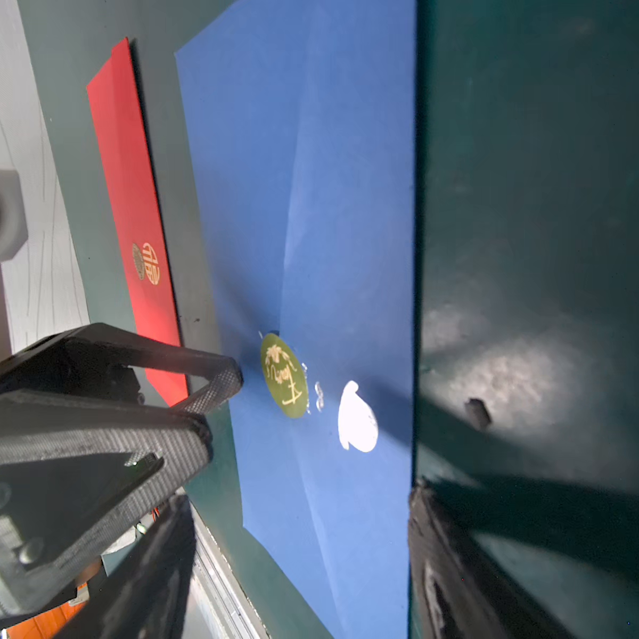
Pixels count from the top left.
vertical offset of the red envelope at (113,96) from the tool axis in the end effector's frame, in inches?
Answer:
It's 4.0 inches up in the gripper's frame.
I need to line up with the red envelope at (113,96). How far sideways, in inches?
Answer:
Probably 4.4 inches left.
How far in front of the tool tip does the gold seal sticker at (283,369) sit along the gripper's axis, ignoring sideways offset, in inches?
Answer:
1.9 inches more.
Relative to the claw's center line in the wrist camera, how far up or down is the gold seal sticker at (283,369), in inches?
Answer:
It's 0.4 inches up.
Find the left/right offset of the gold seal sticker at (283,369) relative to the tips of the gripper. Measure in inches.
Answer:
Around 0.2 inches left.
